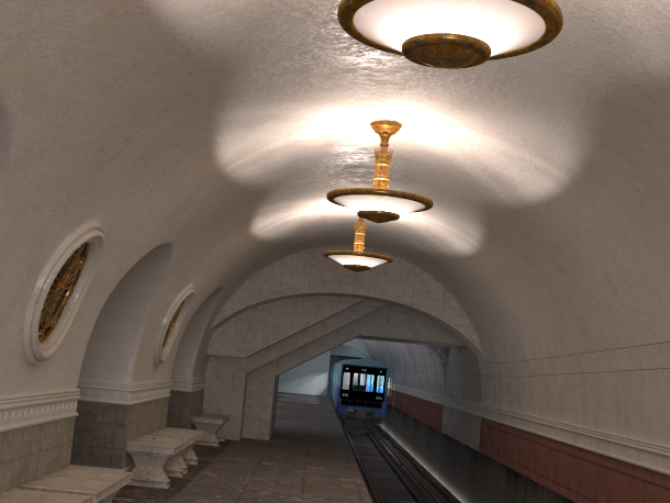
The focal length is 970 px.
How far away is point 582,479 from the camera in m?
11.9

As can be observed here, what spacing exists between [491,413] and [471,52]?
14.6m

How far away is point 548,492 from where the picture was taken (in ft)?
45.6

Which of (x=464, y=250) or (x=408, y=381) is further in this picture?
(x=408, y=381)

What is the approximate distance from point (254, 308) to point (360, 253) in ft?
21.0

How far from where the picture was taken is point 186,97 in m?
6.94

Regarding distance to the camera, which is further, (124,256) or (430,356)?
(430,356)

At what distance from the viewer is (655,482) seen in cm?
945

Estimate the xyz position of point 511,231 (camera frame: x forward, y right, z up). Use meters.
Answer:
(11.72, 2.10, 0.24)

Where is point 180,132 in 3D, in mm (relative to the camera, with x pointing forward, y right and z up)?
(7640, -1218, 940)

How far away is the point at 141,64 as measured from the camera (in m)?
5.90

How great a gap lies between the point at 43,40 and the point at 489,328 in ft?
43.5

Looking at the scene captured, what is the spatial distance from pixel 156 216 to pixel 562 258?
4.51 m

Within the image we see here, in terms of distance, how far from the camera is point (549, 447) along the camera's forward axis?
44.8 ft

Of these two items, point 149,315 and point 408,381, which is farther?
point 408,381

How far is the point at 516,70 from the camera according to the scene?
23.3ft

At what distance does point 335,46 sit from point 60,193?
2.20 meters

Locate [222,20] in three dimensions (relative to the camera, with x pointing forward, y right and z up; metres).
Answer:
(5.92, -0.69, 1.41)

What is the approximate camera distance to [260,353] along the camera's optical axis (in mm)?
20160

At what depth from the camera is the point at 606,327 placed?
1058cm

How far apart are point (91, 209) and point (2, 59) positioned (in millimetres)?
2891

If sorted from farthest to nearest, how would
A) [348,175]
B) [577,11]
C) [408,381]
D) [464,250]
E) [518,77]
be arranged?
[408,381] > [464,250] > [348,175] > [518,77] > [577,11]

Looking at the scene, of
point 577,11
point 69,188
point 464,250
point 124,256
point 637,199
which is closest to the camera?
point 577,11
